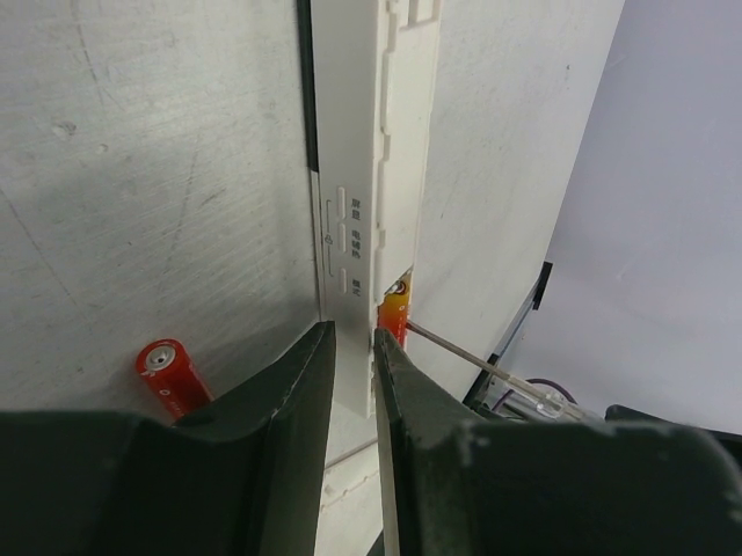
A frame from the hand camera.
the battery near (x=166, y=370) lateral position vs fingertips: left by 3.8 centimetres
